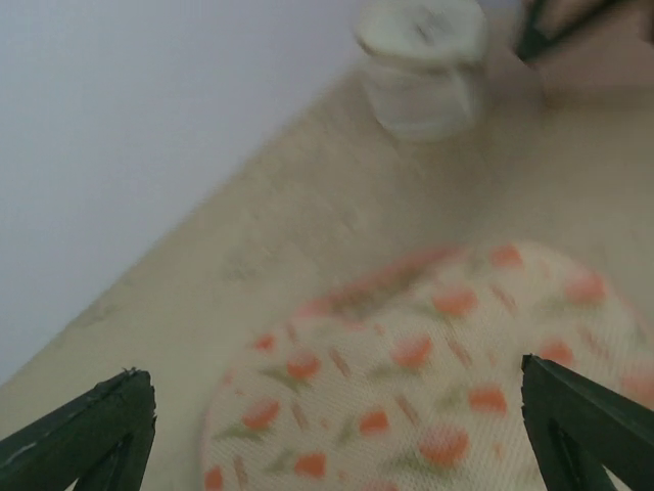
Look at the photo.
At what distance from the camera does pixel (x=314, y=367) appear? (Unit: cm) 29.5 cm.
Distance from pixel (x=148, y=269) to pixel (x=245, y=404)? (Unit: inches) 13.2 in.
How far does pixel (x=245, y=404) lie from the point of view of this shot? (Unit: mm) 302 mm.
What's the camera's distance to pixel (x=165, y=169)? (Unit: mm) 572 mm.
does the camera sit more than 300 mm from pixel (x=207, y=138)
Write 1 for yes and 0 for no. 1
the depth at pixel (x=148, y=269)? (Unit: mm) 562 mm.
